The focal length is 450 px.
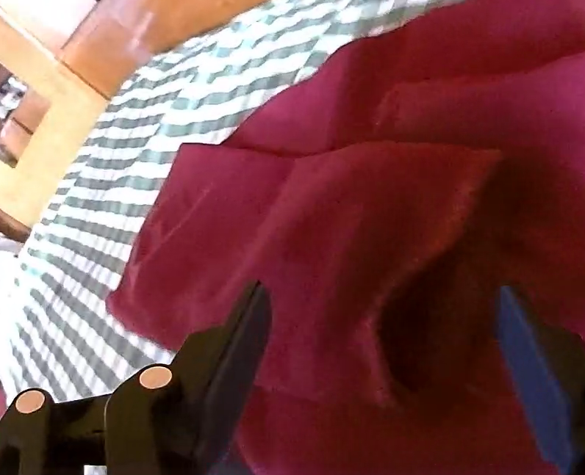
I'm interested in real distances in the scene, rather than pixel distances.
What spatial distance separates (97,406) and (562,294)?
0.424ft

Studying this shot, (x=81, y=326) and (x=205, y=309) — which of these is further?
(x=81, y=326)

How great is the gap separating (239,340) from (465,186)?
9.2 centimetres

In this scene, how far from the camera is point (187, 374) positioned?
0.09m

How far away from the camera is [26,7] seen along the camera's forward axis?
69.1 centimetres

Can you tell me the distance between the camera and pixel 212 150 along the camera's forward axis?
0.921 feet

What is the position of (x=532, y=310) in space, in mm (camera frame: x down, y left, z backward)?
(18, -54, -92)

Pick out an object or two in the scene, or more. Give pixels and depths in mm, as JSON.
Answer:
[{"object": "garment", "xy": [428, 260], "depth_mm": 146}]

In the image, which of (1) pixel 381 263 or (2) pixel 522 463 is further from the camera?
(1) pixel 381 263

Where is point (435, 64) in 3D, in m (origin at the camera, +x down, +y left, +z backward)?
(-0.082, -0.066, -0.195)

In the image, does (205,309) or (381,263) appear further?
(205,309)

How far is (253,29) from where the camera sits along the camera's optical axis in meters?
0.41

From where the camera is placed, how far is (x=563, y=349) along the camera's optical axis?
0.08 meters

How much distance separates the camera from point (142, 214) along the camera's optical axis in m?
0.41

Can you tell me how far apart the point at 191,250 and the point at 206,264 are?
18mm

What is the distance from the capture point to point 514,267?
0.442ft

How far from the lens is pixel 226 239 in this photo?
0.24 m

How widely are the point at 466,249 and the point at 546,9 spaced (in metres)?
0.12
